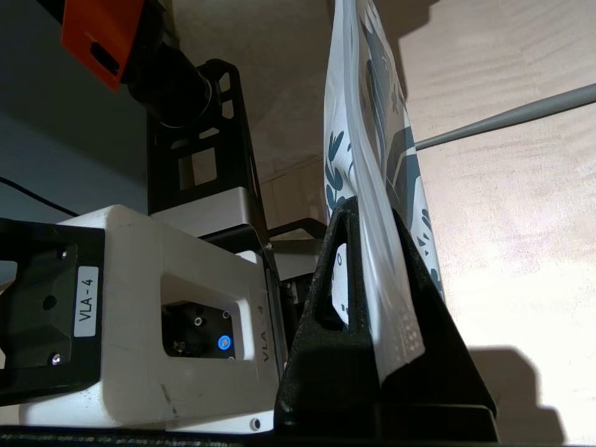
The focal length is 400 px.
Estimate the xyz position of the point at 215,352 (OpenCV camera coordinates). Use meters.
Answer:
(-0.095, 0.150, 0.475)

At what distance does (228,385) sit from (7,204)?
41.84 inches

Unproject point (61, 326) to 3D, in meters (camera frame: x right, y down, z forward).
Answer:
(-0.126, 0.055, 0.223)

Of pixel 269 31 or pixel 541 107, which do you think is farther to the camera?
pixel 269 31

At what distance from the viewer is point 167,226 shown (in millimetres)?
321

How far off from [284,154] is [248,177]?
78.8 cm

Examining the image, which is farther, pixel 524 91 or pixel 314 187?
pixel 314 187

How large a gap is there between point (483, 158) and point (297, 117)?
1102mm

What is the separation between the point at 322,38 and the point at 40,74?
0.86 m

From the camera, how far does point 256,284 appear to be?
0.46 metres

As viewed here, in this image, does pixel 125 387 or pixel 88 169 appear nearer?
pixel 125 387

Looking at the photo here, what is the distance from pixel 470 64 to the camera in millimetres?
286

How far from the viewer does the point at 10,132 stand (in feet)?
2.91

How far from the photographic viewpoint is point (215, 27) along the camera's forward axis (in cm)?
163.4

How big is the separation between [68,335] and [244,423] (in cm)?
22.7

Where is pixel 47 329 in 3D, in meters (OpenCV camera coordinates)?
(-0.133, 0.057, 0.224)

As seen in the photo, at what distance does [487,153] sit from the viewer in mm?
261

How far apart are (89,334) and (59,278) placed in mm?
36

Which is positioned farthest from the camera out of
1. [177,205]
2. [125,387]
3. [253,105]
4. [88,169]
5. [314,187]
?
[253,105]

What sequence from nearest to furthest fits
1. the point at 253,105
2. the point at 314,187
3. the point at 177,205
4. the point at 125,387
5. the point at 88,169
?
the point at 125,387, the point at 177,205, the point at 88,169, the point at 314,187, the point at 253,105

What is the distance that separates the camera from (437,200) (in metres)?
0.27

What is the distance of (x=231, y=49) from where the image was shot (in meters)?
1.55

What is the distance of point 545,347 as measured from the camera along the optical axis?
0.702 feet
